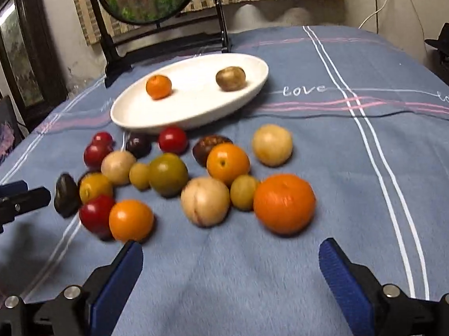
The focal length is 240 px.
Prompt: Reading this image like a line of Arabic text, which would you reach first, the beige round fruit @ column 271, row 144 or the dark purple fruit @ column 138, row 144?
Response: the beige round fruit

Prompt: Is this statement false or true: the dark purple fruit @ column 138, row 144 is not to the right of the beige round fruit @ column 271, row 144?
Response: true

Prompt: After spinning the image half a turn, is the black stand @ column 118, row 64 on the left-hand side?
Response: no

